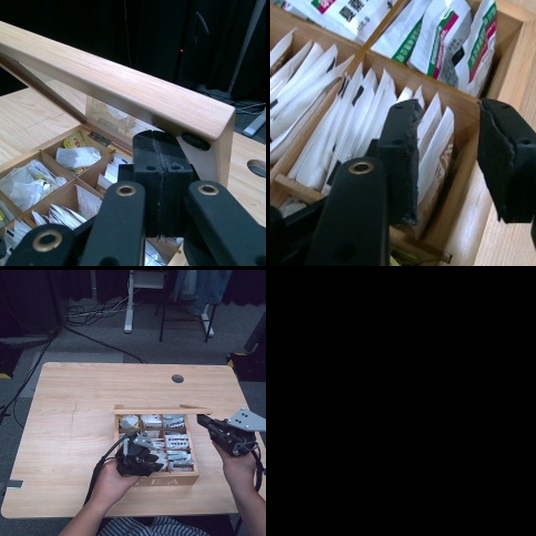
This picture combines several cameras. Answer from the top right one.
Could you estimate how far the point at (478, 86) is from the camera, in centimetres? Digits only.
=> 15
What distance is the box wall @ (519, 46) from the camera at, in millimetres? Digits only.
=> 151
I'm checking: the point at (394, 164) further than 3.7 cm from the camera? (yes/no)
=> Yes
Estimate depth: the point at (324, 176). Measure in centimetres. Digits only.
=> 11
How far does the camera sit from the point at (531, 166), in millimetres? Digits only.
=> 75
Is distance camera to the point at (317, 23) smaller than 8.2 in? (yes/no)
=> Yes
